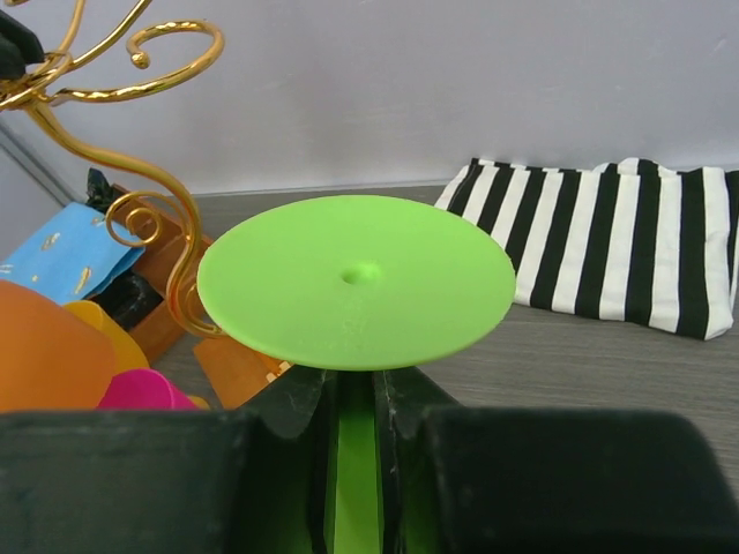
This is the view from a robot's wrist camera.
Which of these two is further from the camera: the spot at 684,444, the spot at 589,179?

The spot at 589,179.

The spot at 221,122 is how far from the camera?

24.8 inches.

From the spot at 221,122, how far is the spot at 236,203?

4.6 inches.

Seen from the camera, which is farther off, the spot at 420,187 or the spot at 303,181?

The spot at 303,181.

